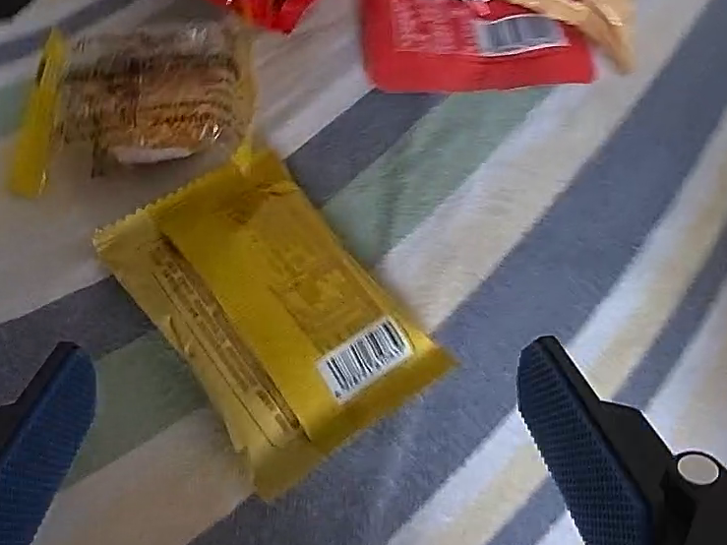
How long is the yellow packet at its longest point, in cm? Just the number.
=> 8.2
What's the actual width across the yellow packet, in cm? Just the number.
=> 5.3
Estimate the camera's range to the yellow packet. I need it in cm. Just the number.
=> 15.5
